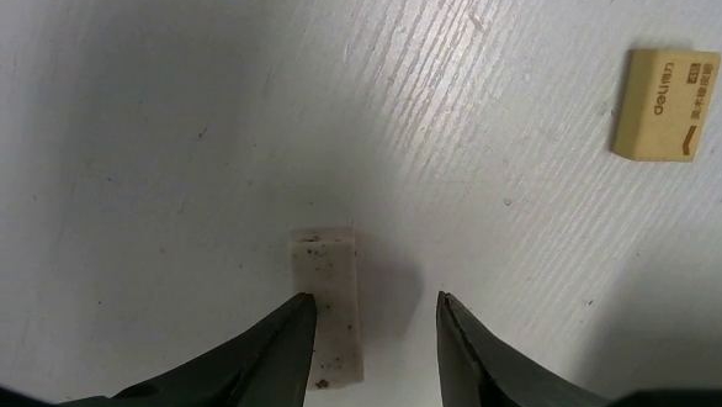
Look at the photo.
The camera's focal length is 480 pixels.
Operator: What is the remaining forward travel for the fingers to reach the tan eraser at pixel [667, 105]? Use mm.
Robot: 41
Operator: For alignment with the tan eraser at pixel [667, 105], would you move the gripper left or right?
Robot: right
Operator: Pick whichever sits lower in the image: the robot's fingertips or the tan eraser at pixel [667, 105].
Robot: the robot's fingertips
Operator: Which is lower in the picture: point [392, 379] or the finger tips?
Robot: point [392, 379]
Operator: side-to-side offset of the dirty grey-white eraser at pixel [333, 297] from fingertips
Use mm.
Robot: left: 13
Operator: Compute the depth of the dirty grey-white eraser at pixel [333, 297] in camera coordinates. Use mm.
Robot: 152
